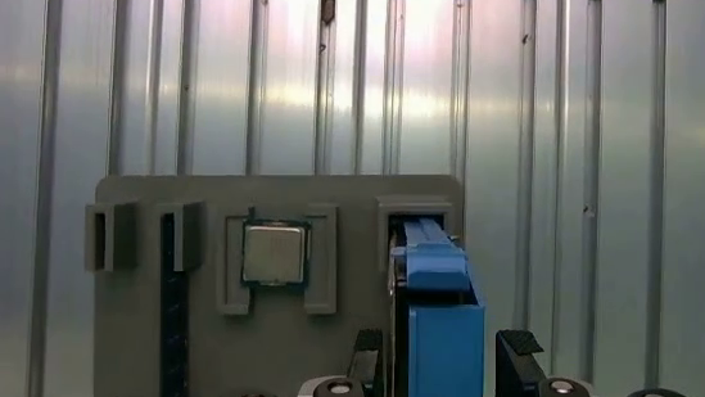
**Would you say the square silver processor chip is wider than 1.4cm? (Y/N)**
Y

**distance camera the square silver processor chip**
27.4cm

